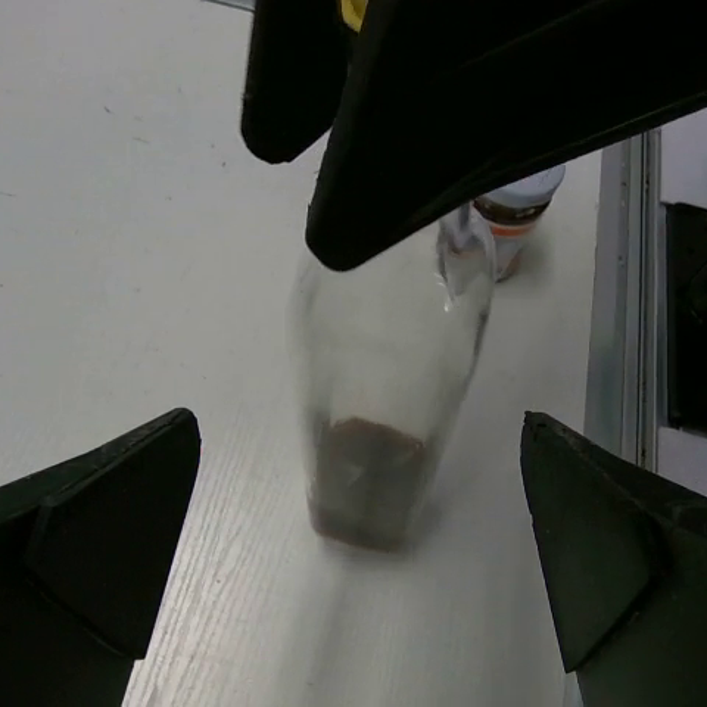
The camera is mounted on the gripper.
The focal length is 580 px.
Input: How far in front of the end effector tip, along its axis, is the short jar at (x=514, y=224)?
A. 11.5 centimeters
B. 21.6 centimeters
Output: B
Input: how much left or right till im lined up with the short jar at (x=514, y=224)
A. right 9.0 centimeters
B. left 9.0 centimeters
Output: A
